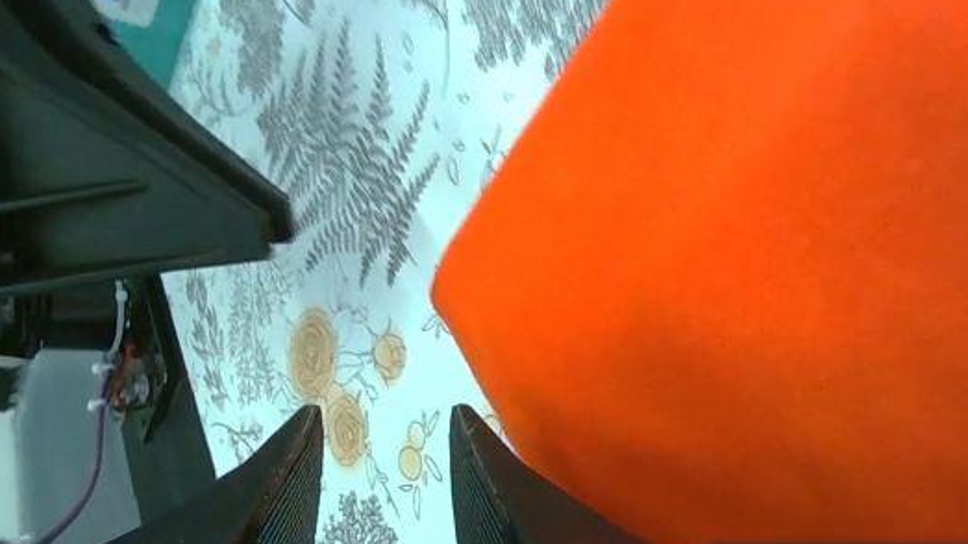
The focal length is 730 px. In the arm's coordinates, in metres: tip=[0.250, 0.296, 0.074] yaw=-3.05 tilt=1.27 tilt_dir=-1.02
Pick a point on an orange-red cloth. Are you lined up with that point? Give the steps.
Orange-red cloth: at (709, 291)
Where the gripper would land if lowered vertically: (536, 422)
Gap right in the picture ≈ 0.046 m
Gap up in the picture ≈ 0.025 m
Picture right, in the arm's axes = (cos(yaw), sin(yaw)) = (cos(-3.05), sin(-3.05)) = (-0.996, -0.091)
Picture up, in the arm's axes = (-sin(yaw), cos(yaw)) = (0.091, -0.996)
Move = gap right × picture right + gap up × picture up = 0.046 × (-0.996, -0.091) + 0.025 × (0.091, -0.996) = (-0.044, -0.029) m
Target = tip + move = (0.250, 0.296) + (-0.044, -0.029) = (0.206, 0.267) m
Length of the move = √((-0.044)² + (-0.029)²) = 0.053 m
Lined up (within 0.02 m)? 0.053 ≥ 0.02, so no
